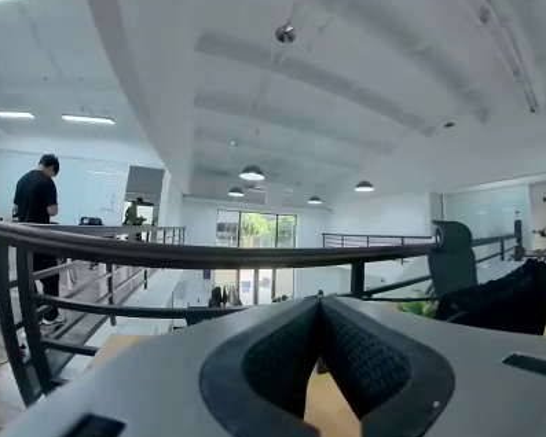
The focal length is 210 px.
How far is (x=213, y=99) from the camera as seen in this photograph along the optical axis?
3803mm

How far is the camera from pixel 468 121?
2973 millimetres

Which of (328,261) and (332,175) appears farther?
(332,175)

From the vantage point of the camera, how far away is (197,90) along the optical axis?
3.551 meters

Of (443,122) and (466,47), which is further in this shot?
(443,122)

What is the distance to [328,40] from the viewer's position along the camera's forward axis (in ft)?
7.226

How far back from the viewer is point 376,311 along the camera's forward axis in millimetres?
85

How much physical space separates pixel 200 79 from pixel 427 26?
12.084ft

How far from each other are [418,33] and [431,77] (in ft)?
3.151

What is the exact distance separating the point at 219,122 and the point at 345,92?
2830 mm

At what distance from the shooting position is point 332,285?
6828 mm

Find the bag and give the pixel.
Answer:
(495, 298)

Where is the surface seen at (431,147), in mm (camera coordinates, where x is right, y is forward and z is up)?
(3957, 4086, 1768)

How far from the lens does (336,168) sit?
6.293 meters

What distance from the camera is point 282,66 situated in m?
2.888

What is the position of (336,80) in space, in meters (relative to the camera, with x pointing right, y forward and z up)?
(1.031, 3.041, 2.429)

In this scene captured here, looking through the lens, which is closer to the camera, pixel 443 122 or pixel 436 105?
pixel 436 105

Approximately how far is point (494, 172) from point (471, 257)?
4.100 metres
